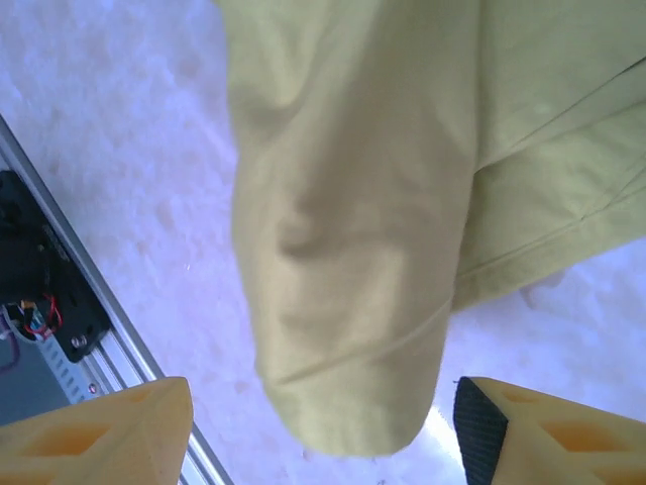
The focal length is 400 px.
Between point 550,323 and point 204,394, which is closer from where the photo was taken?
point 550,323

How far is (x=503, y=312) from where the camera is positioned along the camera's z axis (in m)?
0.211

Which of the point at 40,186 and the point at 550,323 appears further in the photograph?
the point at 40,186

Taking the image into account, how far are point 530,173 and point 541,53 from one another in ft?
0.174

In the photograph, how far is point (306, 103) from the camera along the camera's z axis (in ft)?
0.462

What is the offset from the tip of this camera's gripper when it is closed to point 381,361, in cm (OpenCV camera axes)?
(2.0, 0.6, 5.0)

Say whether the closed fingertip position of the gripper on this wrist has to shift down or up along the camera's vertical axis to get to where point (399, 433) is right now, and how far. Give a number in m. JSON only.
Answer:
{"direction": "down", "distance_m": 0.034}

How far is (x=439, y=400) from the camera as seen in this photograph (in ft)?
0.765

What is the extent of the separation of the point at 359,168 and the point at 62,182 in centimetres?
34.2

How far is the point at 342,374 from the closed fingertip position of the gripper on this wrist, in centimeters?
5.2

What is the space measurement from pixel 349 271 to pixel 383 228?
0.020 meters

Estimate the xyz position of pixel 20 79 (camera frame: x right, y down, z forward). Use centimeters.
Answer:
(-28.7, -15.9, 37.3)

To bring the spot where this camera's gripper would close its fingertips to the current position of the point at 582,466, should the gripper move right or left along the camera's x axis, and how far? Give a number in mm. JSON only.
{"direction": "right", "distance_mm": 37}

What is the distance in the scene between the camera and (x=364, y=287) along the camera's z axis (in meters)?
0.142

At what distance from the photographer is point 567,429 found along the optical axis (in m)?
0.071

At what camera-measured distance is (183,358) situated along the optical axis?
0.324 meters

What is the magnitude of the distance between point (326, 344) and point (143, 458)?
79 millimetres

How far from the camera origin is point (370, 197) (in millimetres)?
142

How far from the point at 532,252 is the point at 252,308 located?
0.137 meters

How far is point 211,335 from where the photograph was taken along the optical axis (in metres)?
0.307

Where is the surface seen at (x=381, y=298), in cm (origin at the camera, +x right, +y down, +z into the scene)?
(2.1, 1.9, 14.3)

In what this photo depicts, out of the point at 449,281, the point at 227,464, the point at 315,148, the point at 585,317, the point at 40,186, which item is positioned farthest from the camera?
the point at 40,186

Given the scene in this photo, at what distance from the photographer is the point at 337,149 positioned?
5.37 inches

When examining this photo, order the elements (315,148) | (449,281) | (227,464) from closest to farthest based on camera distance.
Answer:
(315,148) → (449,281) → (227,464)

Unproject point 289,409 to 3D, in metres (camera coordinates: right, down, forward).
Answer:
(-0.013, 0.063, 0.153)

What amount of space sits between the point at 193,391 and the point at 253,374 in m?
0.068
